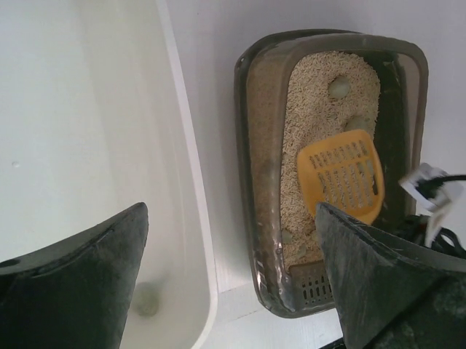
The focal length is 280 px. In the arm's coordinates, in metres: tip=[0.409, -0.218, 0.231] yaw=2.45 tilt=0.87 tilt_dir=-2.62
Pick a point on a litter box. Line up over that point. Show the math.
Litter box: pixel (300, 292)
Spot straight below the gripper: (169, 180)
Gap right in the picture ~ 0.148 m
Gap up in the picture ~ -0.143 m
Picture right, in the arm's axes = (cos(yaw), sin(yaw)) = (cos(2.45), sin(2.45)) = (-0.770, 0.638)
Picture up, in the arm's axes = (-sin(yaw), cos(yaw)) = (-0.638, -0.770)
Move = gap right * picture right + gap up * picture up = 0.148 * (-0.770, 0.638) + (-0.143) * (-0.638, -0.770) = (-0.023, 0.205) m
Target = tip + move = (0.409, -0.218) + (-0.023, 0.205) = (0.386, -0.013) m
Length of the move = sqrt((-0.023)**2 + 0.205**2) = 0.206 m
Lined up before the move (within 0.02 m)? 0.206 >= 0.02, so no
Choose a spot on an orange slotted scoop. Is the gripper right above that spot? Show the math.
Orange slotted scoop: pixel (340, 174)
Spot straight below the gripper: (169, 180)
Gap right in the picture ~ 0.227 m
Gap up in the picture ~ 0.000 m
Picture right, in the arm's axes = (cos(yaw), sin(yaw)) = (cos(2.45), sin(2.45)) = (-0.770, 0.638)
Picture up, in the arm's axes = (-sin(yaw), cos(yaw)) = (-0.638, -0.770)
Move = gap right * picture right + gap up * picture up = 0.227 * (-0.770, 0.638) + 0.000 * (-0.638, -0.770) = (-0.175, 0.145) m
Target = tip + move = (0.409, -0.218) + (-0.175, 0.145) = (0.234, -0.073) m
Length of the move = sqrt((-0.175)**2 + 0.145**2) = 0.227 m
Lined up (within 0.02 m)? 0.227 >= 0.02, so no
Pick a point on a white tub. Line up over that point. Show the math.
White tub: pixel (97, 141)
Spot straight below the gripper: (169, 180)
Gap right in the picture ~ -0.075 m
Gap up in the picture ~ 0.045 m
Picture right, in the arm's axes = (cos(yaw), sin(yaw)) = (cos(2.45), sin(2.45)) = (-0.770, 0.638)
Picture up, in the arm's axes = (-sin(yaw), cos(yaw)) = (-0.638, -0.770)
Move = gap right * picture right + gap up * picture up = -0.075 * (-0.770, 0.638) + 0.045 * (-0.638, -0.770) = (0.029, -0.082) m
Target = tip + move = (0.409, -0.218) + (0.029, -0.082) = (0.438, -0.300) m
Length of the move = sqrt(0.029**2 + (-0.082)**2) = 0.087 m
Lined up before the move (within 0.02 m)? 0.087 >= 0.02, so no
